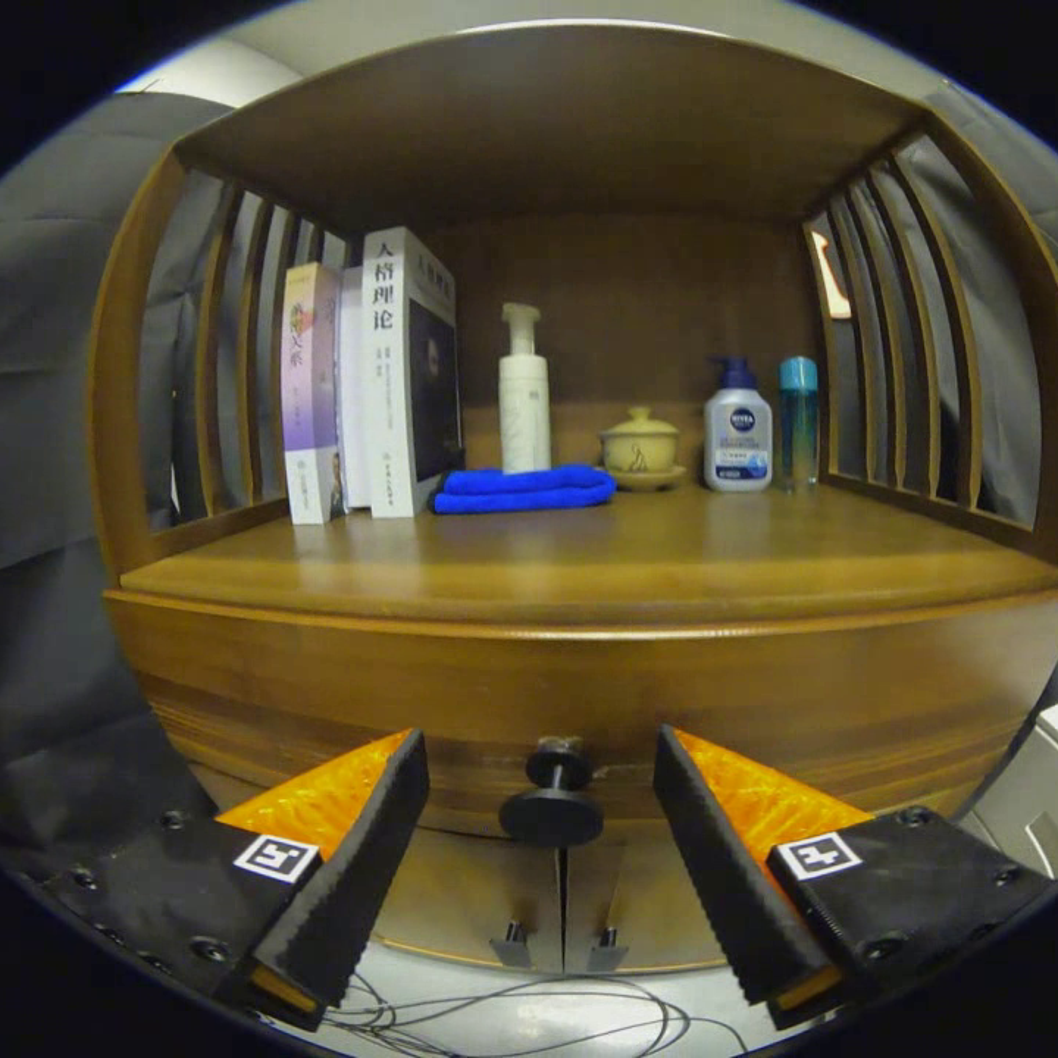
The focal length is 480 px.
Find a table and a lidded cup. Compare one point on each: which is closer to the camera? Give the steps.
Table: at (628, 566), depth ≈ 20.6 cm
Lidded cup: at (641, 445), depth ≈ 38.8 cm
Comparison: 20.6 < 38.8
Closer to the camera: table
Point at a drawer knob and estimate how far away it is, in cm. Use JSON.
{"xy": [553, 801], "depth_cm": 13.1}
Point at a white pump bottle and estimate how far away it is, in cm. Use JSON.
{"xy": [523, 390], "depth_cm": 37.7}
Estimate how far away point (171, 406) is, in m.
0.627
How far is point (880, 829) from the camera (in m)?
0.060
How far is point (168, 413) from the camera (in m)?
0.623
